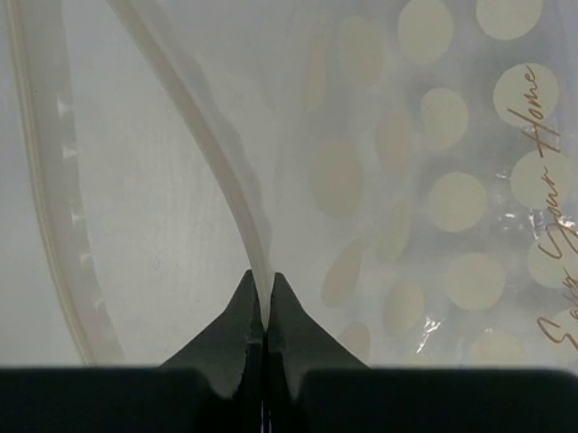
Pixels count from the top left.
The camera is separated from the point at <186, 49> by 0.275 meters.
Looking through the camera, the point at <294, 1> is about 0.263 meters away.
Of the point at <253, 341> and the point at <333, 87>, the shallower in depth is the point at <253, 341>.
The offset in depth of the point at <4, 272> relative to the point at <397, 100> is 0.042 meters.
